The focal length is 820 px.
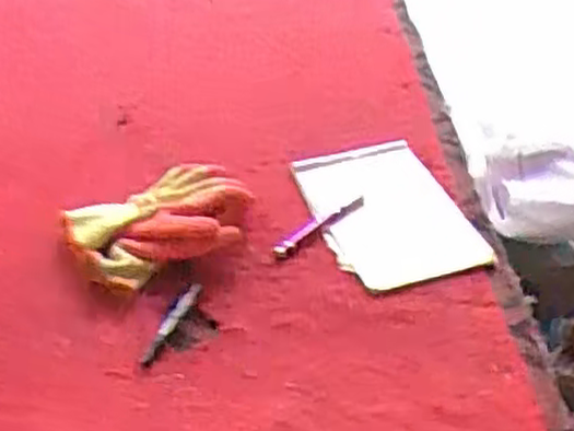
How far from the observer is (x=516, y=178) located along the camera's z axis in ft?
5.38

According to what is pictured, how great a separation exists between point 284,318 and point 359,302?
0.314 ft

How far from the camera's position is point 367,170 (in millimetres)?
1163

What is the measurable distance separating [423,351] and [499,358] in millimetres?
90

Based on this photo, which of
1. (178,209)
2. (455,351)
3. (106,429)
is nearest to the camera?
(106,429)

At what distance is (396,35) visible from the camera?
1.46 m

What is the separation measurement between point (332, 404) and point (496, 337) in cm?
22.2

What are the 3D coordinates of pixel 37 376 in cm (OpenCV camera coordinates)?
(-27.3, 17.6, 89.6)

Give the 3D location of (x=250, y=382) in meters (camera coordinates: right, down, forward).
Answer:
(-0.039, 0.180, 0.883)

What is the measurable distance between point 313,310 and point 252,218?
0.14 m

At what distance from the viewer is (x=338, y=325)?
96.4cm

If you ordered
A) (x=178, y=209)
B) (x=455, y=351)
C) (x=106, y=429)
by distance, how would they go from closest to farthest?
(x=106, y=429), (x=455, y=351), (x=178, y=209)

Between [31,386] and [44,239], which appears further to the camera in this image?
[44,239]

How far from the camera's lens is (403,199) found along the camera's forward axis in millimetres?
1111

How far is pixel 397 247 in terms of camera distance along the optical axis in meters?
1.04

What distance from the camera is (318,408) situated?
0.86 metres

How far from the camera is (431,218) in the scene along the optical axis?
107.2cm

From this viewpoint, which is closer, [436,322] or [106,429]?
[106,429]

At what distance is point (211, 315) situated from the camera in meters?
0.96

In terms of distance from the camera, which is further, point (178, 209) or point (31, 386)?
point (178, 209)

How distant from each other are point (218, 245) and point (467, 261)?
1.026 feet

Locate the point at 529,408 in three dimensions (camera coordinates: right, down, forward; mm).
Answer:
(258, 205, 874)

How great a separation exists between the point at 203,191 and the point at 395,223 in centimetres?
25.2
